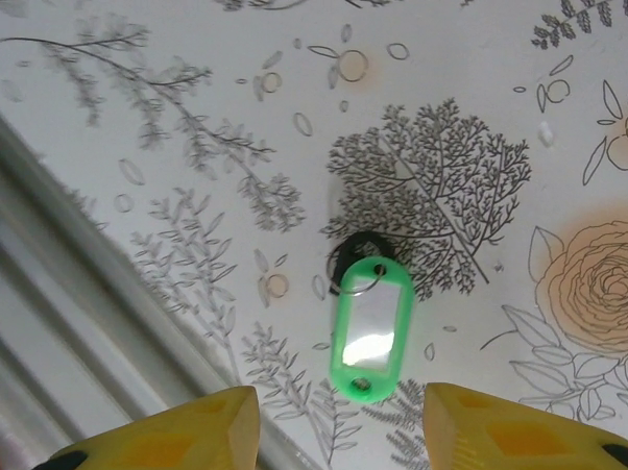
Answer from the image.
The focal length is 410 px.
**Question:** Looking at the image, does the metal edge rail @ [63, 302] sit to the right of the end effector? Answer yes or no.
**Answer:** No.

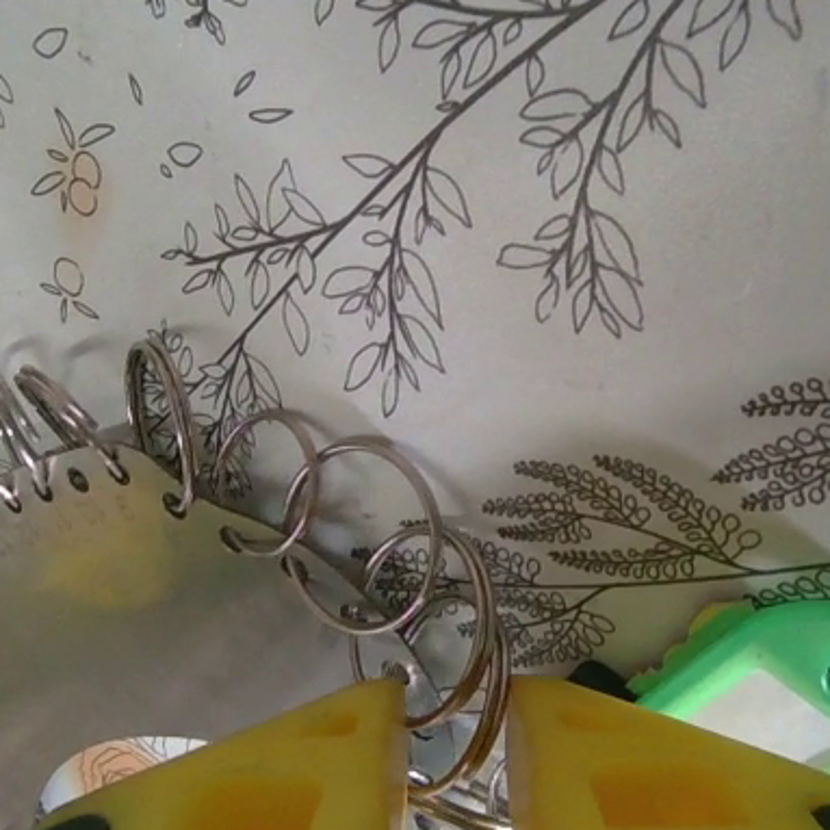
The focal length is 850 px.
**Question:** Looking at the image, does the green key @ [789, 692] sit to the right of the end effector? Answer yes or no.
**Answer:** Yes.

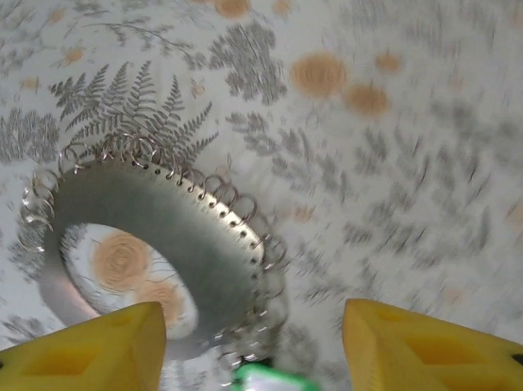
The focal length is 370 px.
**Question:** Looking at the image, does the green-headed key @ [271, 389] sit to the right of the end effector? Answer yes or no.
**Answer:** Yes.

